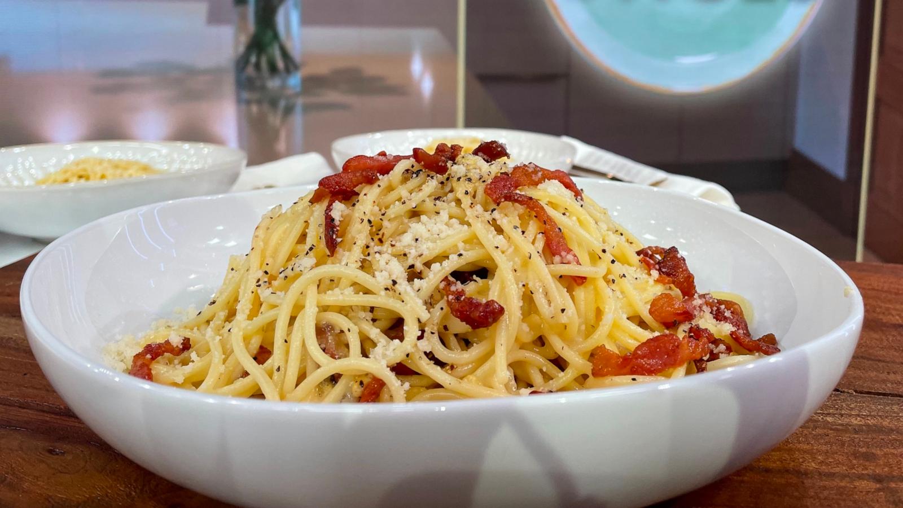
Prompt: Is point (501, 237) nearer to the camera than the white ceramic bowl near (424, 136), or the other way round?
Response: point (501, 237)

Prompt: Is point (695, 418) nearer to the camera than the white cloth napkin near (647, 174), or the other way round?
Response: point (695, 418)

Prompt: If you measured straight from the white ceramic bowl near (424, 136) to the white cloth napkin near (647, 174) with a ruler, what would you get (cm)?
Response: 21.2

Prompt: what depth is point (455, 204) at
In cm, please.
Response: 55.3

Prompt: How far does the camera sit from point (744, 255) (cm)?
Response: 59.5

